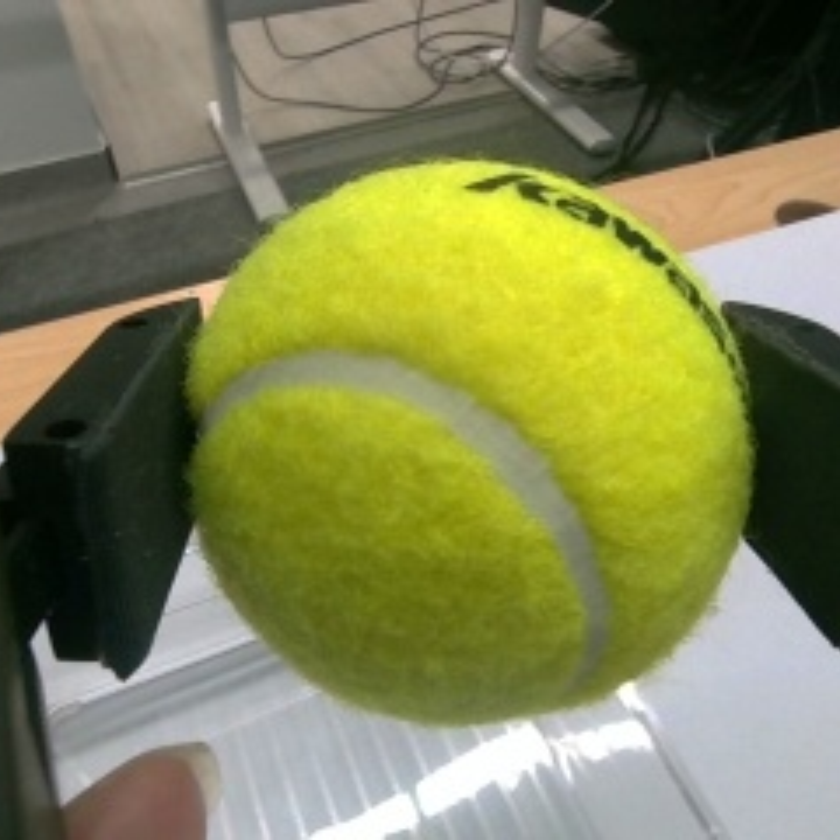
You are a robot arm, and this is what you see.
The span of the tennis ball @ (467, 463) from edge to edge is 7cm.
